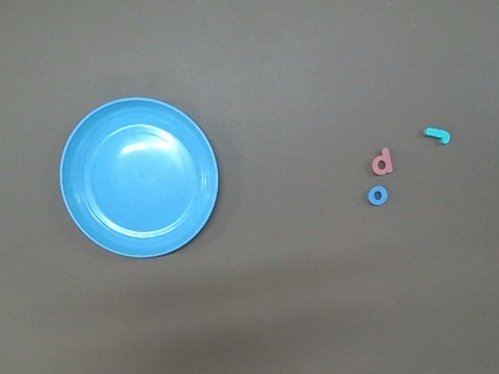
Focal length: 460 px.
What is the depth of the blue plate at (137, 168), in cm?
57.6
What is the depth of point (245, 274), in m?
0.62
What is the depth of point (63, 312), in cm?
63.5
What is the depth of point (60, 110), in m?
0.59
